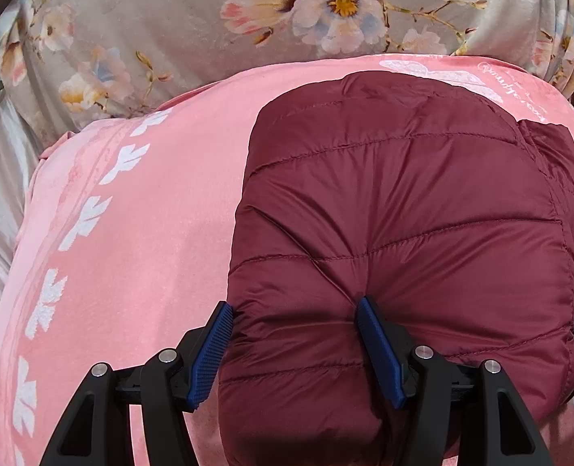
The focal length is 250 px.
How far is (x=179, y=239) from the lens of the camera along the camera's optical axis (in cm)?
21.6

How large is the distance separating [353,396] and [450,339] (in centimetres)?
4.7

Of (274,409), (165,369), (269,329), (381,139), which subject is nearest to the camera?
(165,369)

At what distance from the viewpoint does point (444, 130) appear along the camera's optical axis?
0.12 m

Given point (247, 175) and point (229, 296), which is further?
point (247, 175)

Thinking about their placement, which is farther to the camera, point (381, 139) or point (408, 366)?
point (381, 139)

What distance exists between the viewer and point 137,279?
0.640 ft

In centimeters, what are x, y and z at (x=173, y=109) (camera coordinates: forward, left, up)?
(48.7, 26.2, 28.7)

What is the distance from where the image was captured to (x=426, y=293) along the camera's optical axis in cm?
9.6

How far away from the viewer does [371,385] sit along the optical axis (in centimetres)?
8.3

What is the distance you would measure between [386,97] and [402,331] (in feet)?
0.48

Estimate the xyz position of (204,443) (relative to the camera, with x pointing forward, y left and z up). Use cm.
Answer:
(9.9, 4.9, -11.9)

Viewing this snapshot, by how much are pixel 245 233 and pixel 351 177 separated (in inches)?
2.50

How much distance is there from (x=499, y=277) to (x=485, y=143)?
8.0 cm

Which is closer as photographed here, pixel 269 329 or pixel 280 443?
pixel 280 443

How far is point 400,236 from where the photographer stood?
110 millimetres

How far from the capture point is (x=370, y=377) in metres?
0.09

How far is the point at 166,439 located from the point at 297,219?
10.9cm

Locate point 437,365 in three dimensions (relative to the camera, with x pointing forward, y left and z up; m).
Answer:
(0.059, -0.046, -0.041)

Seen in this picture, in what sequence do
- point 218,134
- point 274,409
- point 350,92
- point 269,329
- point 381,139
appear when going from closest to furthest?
1. point 274,409
2. point 269,329
3. point 381,139
4. point 350,92
5. point 218,134

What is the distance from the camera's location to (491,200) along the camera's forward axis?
0.315 ft

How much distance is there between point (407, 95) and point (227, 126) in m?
0.30

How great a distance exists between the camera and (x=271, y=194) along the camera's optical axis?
0.14 meters
